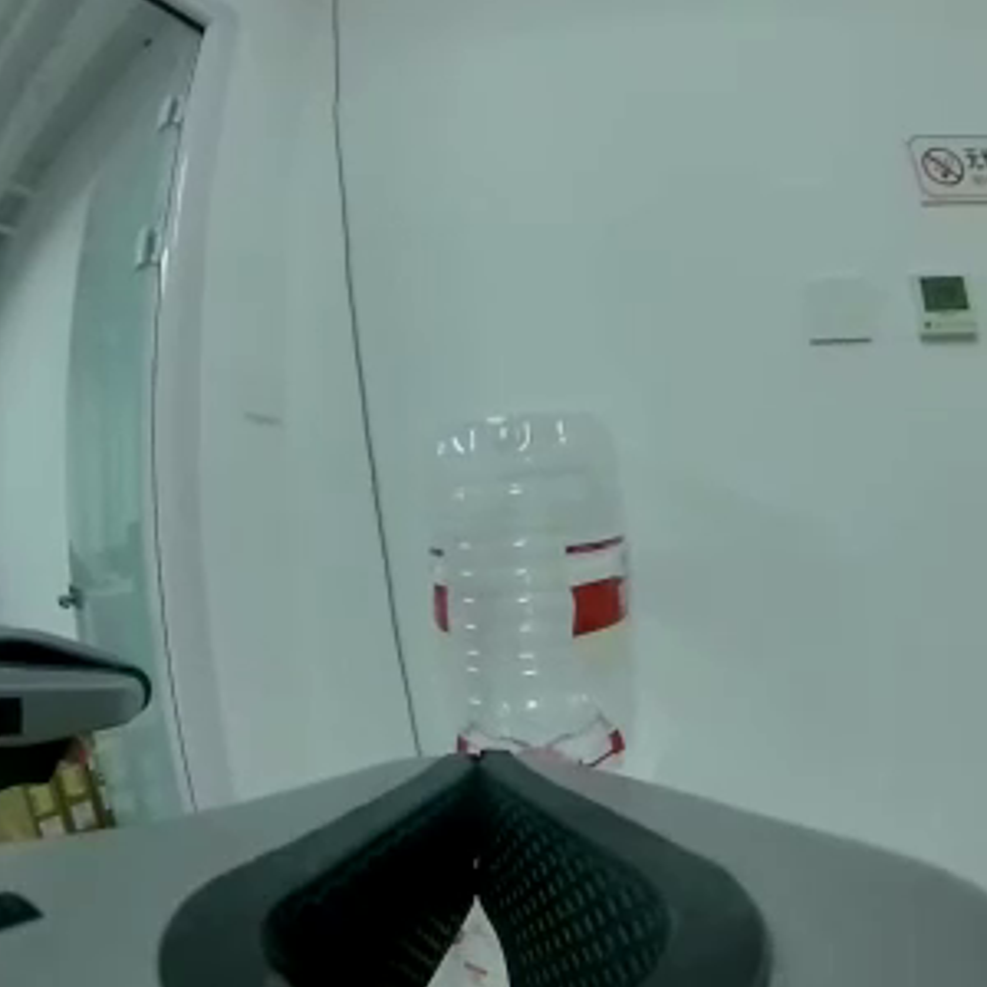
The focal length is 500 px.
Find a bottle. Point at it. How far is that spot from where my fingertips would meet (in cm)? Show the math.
Where the fingertips would meet: at (444, 746), depth: about 10.7 cm
Bottle: at (534, 567), depth: about 52.6 cm
Forward = object depth - fingertip depth = 52.6 - 10.7 = 41.9 cm
Right of the fingertips: about 7.0 cm
Down from the fingertips: about 0.6 cm
Total distance = sqrt(forward^2 + right^2 + down^2) = sqrt(41.9^2 + 7.0^2 + 0.6^2) = 42.5 cm
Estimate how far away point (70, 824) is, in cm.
133.7
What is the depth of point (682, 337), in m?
0.663
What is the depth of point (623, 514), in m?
0.712
